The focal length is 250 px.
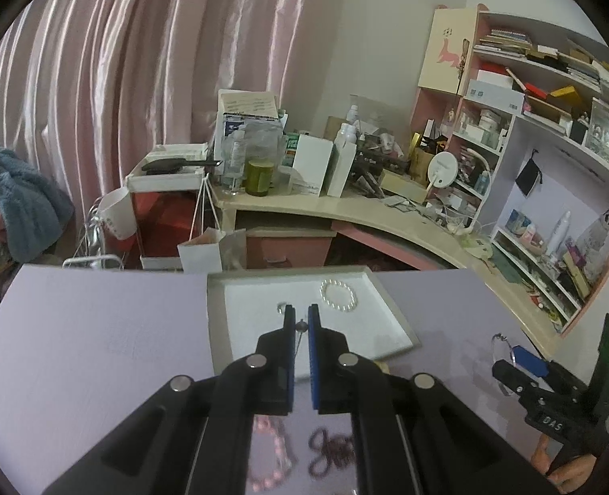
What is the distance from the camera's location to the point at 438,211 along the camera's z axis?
3.069 feet

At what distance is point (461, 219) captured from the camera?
89.3 cm

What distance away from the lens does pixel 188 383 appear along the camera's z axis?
0.207 feet

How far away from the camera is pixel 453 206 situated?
0.955m

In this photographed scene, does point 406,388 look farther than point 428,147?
No

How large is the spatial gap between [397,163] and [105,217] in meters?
1.147

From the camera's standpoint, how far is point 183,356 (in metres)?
0.266

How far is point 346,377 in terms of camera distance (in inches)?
2.89

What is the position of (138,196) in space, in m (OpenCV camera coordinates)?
(-0.508, -0.158, 0.622)

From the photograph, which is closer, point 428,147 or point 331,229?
point 331,229

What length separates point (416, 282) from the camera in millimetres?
509

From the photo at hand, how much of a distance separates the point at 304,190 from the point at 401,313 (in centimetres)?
53.1

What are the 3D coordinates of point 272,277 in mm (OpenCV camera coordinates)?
(-54, 50, 409)

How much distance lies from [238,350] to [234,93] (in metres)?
0.731

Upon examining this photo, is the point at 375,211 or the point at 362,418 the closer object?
the point at 362,418

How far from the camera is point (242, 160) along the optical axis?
64.3 cm

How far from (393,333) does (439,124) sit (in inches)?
49.67

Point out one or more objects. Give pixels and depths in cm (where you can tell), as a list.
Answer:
- tray [222, 336]: 30.7 cm
- pink bead bracelet [268, 456]
